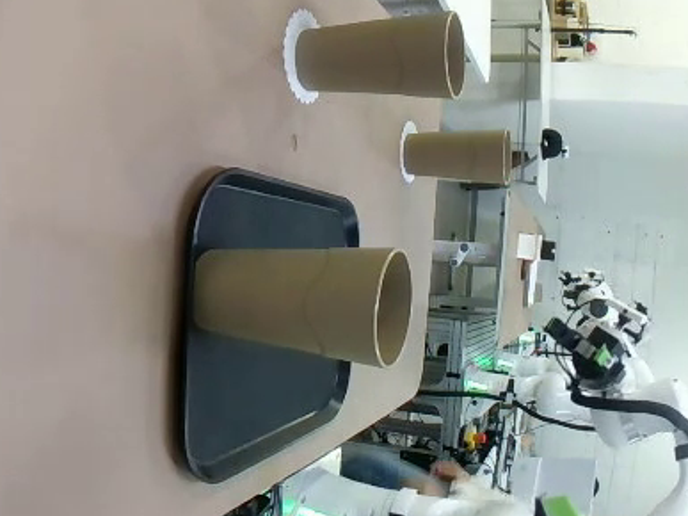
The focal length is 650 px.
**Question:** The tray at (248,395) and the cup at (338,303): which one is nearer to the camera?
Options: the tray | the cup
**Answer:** the cup

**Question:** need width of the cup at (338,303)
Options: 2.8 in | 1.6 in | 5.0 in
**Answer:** 2.8 in

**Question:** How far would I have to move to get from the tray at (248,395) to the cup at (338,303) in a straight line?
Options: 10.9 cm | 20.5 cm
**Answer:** 20.5 cm

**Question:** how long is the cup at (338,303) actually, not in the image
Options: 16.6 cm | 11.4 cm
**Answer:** 16.6 cm

